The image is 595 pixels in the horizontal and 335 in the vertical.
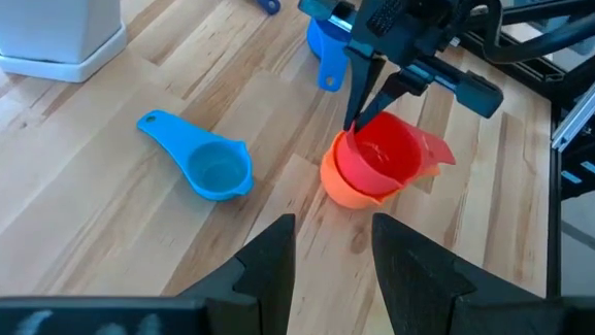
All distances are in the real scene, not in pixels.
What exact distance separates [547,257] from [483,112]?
310 mm

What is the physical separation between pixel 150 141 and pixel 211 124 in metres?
0.066

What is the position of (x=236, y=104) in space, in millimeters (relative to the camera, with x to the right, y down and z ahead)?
(-70, -73, 391)

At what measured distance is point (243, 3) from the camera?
46.2 cm

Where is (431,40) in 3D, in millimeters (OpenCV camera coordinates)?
(98, -93, 241)

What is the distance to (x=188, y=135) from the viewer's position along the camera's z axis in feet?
1.087

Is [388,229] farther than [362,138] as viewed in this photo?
No

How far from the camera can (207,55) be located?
0.409m

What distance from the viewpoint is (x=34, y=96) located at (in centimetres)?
33.0

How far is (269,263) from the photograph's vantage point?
7.0cm

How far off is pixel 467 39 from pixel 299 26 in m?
0.297

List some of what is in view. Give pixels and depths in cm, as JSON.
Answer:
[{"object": "light blue cup", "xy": [215, 171], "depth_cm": 34.4}, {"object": "orange cup", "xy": [338, 185], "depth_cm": 33.3}, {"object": "red cup", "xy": [387, 155], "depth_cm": 34.7}]

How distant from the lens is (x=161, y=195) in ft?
1.065

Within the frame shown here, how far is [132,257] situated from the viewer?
11.64 inches

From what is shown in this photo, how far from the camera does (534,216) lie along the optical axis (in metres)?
0.453

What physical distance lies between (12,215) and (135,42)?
21.7 cm

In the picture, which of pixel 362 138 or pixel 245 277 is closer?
pixel 245 277

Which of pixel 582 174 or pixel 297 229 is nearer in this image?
pixel 297 229
